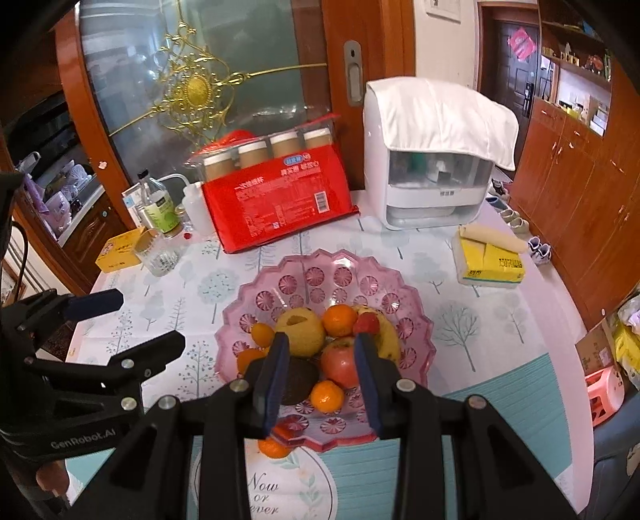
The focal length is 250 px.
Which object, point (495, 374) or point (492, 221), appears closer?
point (495, 374)

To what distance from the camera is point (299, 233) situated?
51.2cm

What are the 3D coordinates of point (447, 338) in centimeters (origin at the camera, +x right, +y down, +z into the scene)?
(19.5, 9.8, 33.3)

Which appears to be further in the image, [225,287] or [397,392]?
[225,287]

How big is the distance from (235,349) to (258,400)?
25.3cm

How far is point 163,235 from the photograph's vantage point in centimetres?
52.7

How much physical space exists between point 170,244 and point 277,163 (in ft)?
1.185

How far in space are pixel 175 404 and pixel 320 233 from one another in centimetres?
46.3

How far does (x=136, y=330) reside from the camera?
38.9 cm

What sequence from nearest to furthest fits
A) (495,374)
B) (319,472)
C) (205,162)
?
1. (319,472)
2. (495,374)
3. (205,162)

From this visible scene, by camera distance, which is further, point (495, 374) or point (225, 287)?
point (225, 287)

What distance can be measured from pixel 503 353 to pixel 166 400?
0.427m

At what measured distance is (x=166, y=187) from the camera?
1.653 ft

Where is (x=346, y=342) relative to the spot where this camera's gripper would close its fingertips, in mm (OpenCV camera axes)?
(31, 48, 166)

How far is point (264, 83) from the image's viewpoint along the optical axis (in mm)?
412

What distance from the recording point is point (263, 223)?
45.4 cm

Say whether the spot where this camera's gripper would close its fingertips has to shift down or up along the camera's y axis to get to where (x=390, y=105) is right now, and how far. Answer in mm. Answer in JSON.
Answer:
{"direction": "up", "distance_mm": 286}

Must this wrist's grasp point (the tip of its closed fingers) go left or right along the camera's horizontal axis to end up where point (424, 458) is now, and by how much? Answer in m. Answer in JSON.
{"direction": "right", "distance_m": 0.025}

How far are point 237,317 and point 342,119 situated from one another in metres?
0.469

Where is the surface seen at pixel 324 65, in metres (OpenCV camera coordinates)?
(0.007, -0.451, 0.382)

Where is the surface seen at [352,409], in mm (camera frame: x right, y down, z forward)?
(38, 162, 262)

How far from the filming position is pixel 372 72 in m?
0.381

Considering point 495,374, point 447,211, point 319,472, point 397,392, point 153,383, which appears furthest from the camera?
point 447,211

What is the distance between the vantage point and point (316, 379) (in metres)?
0.278

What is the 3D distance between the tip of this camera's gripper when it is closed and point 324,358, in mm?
175

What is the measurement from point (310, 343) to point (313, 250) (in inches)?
8.79

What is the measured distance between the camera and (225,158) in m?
0.392
